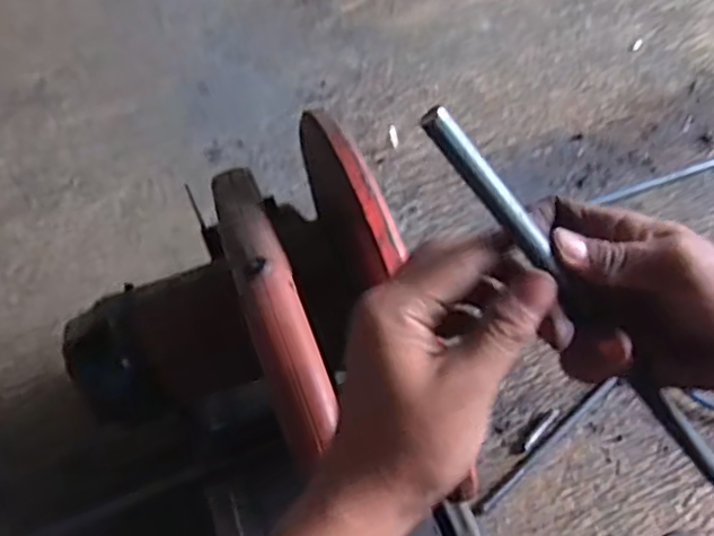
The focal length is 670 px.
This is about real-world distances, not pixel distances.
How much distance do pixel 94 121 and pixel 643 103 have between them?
0.923 metres

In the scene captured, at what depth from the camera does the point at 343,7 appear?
1321 millimetres

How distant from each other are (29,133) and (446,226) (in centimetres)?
69.1

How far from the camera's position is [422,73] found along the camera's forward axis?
1.215 metres

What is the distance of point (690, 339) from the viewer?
0.280m

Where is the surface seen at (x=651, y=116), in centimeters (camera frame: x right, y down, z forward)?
(50.0, -25.8, 107.3)

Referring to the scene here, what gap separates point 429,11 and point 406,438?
1202 mm

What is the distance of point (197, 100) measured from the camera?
119.5 cm

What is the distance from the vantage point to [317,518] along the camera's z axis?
0.248 m

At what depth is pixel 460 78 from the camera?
1205 mm

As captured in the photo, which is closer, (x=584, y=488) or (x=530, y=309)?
(x=530, y=309)

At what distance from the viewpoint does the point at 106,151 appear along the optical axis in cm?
114.1

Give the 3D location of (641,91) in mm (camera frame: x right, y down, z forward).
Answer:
(500, -311, 1113)

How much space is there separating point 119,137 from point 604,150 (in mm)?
790

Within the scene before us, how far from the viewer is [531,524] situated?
0.748 m

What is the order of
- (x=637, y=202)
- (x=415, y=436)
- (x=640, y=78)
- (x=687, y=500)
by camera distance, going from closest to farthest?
(x=415, y=436) → (x=687, y=500) → (x=637, y=202) → (x=640, y=78)

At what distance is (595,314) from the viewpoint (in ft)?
0.965

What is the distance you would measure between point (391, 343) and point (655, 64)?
1.103m

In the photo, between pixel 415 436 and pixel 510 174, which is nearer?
pixel 415 436

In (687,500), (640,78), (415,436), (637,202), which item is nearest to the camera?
(415,436)

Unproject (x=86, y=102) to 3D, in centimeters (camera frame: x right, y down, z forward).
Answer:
(-44.4, -27.8, 120.0)

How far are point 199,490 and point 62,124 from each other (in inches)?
27.86

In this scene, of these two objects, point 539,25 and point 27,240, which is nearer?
point 27,240
